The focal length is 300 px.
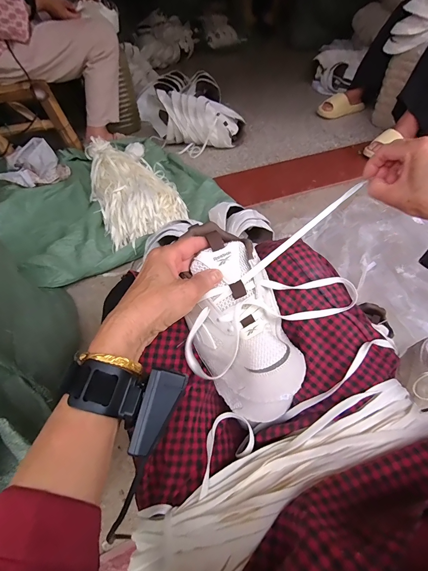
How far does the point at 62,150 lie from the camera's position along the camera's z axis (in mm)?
1169

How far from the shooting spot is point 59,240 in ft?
2.945

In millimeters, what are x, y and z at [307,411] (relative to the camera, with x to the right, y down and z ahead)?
(105, 141, 335)

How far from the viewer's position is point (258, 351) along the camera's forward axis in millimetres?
322

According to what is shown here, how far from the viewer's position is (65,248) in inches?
35.01

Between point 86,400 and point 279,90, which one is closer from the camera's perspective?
point 86,400

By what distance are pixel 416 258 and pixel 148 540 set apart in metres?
0.931

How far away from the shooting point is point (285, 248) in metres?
0.394

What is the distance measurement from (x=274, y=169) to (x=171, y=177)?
1.297ft

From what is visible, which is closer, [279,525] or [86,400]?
[86,400]

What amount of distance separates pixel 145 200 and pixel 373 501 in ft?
2.866

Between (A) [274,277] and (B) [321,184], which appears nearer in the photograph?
(A) [274,277]

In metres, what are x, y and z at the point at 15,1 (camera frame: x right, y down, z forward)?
(-0.592, -0.847, 0.893)

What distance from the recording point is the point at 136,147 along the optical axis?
1.195m

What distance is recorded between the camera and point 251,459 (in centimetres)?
30.8

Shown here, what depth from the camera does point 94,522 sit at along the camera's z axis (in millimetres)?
215

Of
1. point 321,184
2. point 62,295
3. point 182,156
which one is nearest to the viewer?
point 62,295

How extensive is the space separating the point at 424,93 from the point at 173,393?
4.495 feet

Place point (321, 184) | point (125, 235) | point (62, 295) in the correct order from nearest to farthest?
point (62, 295) < point (125, 235) < point (321, 184)

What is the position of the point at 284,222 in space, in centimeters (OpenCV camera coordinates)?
(21.6, -19.3, 92.0)

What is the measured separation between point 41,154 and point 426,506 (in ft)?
4.459

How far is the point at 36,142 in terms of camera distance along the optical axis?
1.118 metres

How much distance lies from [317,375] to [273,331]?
7.2 centimetres
